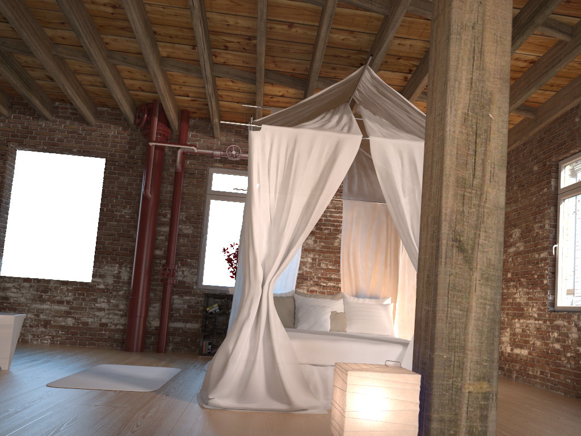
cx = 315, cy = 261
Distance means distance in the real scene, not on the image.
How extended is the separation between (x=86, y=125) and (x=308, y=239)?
11.6ft

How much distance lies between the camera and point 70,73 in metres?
6.08

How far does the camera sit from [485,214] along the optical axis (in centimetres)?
215

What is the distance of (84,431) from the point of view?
2.67 m

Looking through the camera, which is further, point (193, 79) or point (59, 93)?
point (59, 93)

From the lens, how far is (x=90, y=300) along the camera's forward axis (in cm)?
690

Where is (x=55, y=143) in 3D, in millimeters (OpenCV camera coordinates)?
(-3652, -1652, 7013)

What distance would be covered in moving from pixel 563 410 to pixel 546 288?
1.86m

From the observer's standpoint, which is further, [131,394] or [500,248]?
[131,394]

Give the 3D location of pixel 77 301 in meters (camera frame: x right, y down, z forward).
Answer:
(-3.27, 0.55, 6.88)

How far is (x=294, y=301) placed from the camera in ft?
19.1

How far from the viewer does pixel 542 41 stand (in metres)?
4.95

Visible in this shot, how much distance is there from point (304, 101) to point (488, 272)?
232cm

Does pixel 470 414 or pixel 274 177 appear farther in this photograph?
pixel 274 177

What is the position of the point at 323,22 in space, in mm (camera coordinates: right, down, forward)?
(59, -2123, 4461)

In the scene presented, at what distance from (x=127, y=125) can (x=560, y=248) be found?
5.99m

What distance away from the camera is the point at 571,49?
15.4 feet

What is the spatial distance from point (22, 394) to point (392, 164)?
3130 mm

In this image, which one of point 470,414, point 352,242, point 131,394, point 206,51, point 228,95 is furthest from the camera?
point 228,95

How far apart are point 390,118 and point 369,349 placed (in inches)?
80.7

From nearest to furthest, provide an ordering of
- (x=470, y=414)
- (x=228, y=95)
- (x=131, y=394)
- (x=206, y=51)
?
(x=470, y=414) → (x=131, y=394) → (x=206, y=51) → (x=228, y=95)

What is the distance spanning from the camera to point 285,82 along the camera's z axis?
19.4 ft

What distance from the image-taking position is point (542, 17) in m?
4.19
